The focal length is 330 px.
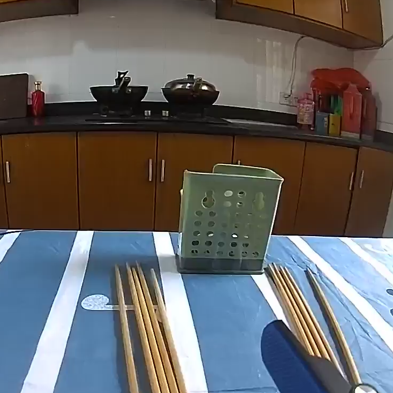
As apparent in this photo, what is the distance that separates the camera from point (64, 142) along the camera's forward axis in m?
1.459

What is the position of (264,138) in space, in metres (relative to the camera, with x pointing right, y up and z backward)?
(0.353, 0.298, -1.664)

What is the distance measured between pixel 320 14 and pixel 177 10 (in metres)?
0.923

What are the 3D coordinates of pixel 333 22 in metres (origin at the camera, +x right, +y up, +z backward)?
(0.936, 1.124, -1.782)

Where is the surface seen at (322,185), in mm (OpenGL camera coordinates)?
(734, 77, -1809)

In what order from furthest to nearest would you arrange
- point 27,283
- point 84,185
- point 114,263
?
point 84,185
point 114,263
point 27,283

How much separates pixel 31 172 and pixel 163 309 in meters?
1.363

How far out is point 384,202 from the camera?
1943 mm

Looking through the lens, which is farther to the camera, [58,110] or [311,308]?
[58,110]

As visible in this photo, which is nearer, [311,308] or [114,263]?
[311,308]

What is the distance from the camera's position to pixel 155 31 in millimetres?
1945

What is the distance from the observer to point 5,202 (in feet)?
4.811

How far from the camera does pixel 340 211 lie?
188.0cm

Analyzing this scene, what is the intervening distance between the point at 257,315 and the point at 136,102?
1.556 metres

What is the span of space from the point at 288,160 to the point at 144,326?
1543 mm

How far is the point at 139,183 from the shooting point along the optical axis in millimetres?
1598

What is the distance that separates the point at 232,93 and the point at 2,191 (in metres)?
1.553

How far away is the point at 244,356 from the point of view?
300mm

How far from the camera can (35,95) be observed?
71.05 inches

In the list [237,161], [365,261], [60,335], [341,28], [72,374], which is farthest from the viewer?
[341,28]

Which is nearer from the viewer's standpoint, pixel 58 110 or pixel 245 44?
pixel 58 110

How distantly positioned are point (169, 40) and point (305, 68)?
3.244ft

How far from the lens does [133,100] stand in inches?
66.63
